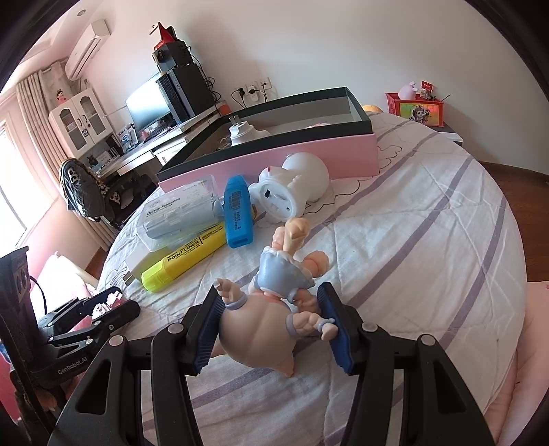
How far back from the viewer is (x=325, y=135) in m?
0.178

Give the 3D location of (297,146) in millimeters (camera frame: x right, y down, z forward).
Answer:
(26, -86, 191)

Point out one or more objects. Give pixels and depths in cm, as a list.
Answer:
- doll (271,305): 9.0 cm
- white lamp (292,189): 15.3 cm

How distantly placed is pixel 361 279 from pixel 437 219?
85 millimetres

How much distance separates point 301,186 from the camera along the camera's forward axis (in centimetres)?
15.8

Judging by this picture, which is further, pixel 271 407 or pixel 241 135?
pixel 241 135

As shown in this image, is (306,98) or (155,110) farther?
(155,110)

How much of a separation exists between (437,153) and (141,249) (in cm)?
36.2

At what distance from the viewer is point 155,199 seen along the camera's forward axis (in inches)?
8.05

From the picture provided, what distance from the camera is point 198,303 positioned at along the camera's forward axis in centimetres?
15.3

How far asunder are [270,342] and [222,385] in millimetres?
56

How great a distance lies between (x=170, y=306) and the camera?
158 mm

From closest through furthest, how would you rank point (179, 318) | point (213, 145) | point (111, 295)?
point (179, 318)
point (111, 295)
point (213, 145)

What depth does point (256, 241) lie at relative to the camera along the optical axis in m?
0.181

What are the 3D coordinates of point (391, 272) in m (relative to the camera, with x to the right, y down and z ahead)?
(0.077, 0.024, 0.118)

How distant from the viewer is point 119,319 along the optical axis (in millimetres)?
143

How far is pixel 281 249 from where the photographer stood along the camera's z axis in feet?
0.350

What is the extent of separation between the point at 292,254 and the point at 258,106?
15.06 inches
